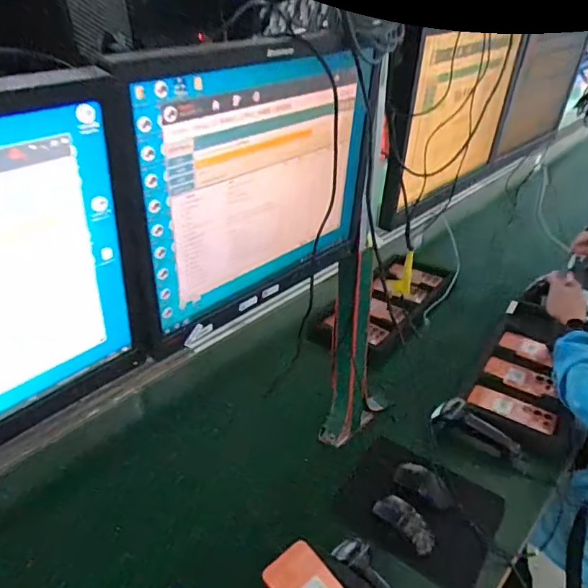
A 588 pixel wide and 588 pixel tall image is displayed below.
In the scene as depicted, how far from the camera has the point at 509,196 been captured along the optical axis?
4.590ft

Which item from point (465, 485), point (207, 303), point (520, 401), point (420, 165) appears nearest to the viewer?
point (207, 303)

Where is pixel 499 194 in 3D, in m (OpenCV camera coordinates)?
(0.585, -0.285, 1.410)

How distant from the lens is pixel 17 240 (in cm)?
48.1

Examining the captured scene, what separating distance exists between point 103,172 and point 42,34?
14.0cm

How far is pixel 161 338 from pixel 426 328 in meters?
0.876

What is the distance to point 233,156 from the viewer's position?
51.8 cm

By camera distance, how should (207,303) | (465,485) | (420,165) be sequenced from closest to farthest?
1. (207,303)
2. (420,165)
3. (465,485)

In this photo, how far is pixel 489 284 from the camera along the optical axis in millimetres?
1429

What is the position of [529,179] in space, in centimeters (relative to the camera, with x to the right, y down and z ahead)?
(65.7, -31.9, 137.7)

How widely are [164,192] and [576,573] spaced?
1.226 m

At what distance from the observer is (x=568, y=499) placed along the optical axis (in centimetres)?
108.7

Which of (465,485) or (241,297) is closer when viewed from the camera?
(241,297)

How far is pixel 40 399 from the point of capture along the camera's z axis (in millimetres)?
499

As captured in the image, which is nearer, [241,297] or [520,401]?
[241,297]

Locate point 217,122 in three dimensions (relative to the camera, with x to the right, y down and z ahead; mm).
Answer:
(-73, -165, 475)

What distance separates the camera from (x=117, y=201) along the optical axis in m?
0.437

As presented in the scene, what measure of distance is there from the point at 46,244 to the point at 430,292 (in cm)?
115.5

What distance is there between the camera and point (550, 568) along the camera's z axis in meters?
1.386

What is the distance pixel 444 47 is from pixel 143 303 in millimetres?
544

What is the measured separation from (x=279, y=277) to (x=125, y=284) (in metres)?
0.230

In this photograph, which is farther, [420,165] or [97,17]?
[420,165]

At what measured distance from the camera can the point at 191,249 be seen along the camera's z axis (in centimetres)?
53.4
